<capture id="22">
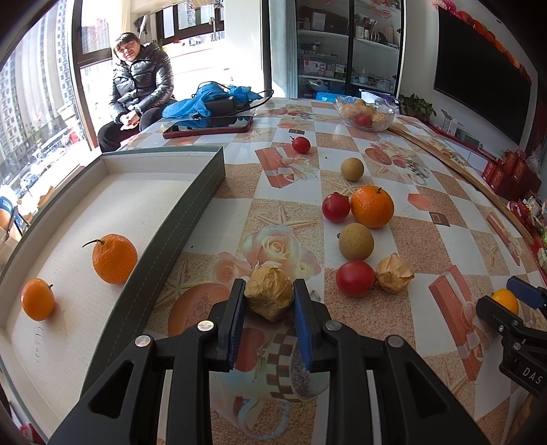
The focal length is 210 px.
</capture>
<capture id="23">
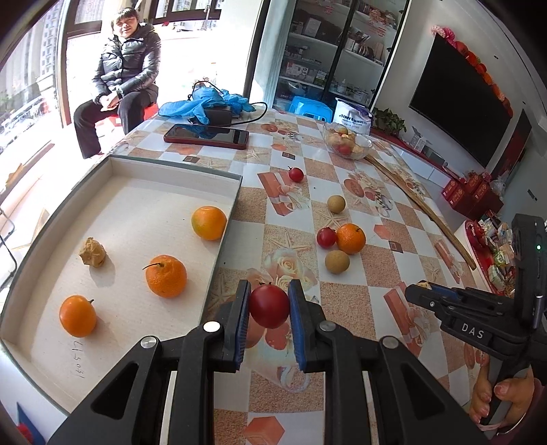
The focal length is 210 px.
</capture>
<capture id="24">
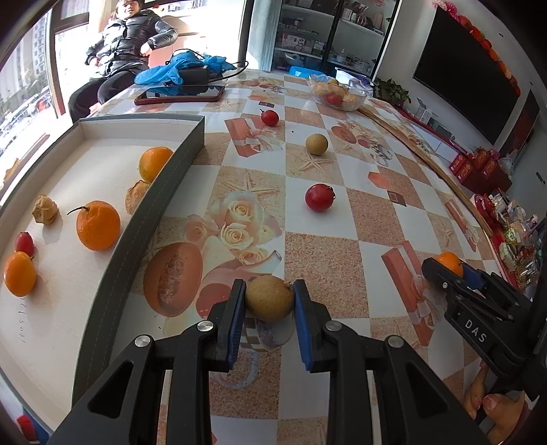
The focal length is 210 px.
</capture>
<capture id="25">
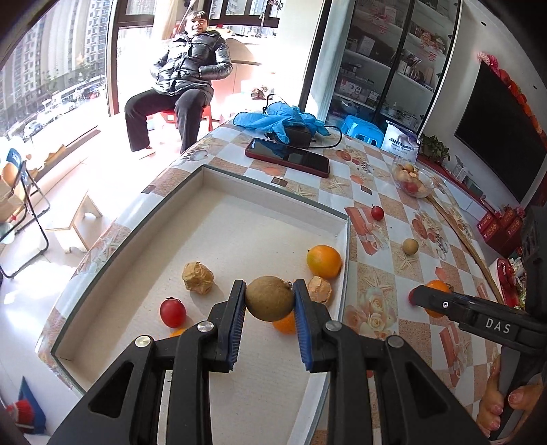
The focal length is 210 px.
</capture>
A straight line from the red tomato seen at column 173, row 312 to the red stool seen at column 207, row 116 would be 170.8 cm long.
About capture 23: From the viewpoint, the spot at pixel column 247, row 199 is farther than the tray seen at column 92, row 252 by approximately 12.8 cm.
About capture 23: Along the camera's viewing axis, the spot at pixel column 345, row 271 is 22.8 cm out.
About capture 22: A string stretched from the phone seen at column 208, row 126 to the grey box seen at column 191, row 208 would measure 24.3 cm.
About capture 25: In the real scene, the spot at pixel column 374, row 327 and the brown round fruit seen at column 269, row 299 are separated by 16.2 cm, point to point.
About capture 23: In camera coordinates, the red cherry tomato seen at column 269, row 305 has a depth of 10.3 cm.
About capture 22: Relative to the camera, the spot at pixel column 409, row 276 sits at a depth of 10.6 cm.
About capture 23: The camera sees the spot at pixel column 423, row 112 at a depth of 152.8 cm.
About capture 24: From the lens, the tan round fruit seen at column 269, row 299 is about 10.1 cm away.
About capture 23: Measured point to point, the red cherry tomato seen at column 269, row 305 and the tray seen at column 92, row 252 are 17.0 cm apart.
